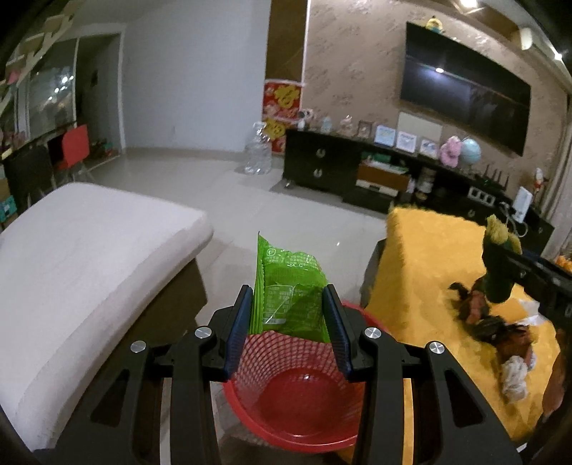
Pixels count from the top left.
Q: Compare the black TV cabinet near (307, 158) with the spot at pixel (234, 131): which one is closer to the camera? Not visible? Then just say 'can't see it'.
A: The black TV cabinet near (307, 158)
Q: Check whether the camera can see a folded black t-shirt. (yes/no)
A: No
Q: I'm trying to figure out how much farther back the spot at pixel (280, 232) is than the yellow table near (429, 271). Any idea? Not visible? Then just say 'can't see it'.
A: 76 cm
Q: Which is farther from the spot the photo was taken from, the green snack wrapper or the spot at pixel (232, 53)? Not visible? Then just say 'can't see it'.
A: The spot at pixel (232, 53)
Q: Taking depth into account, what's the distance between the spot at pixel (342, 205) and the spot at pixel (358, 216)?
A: 16 cm
